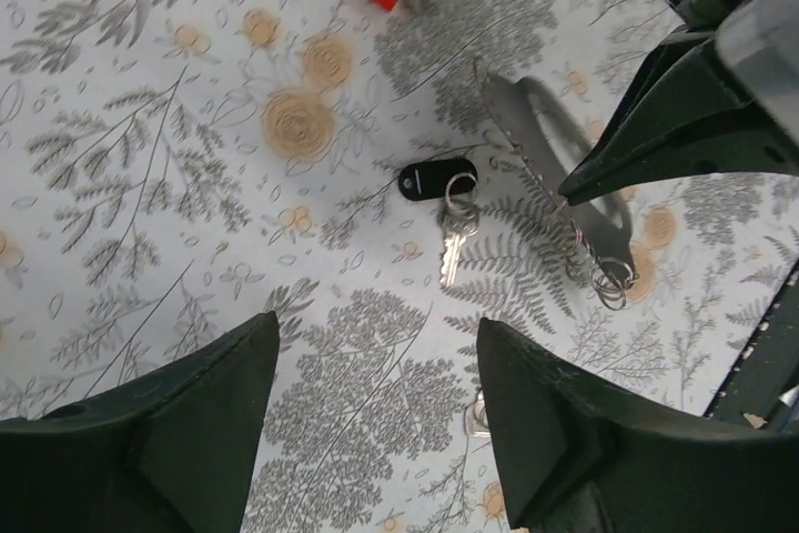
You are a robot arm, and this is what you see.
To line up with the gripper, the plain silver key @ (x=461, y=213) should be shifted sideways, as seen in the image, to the left.
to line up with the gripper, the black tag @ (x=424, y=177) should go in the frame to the left.
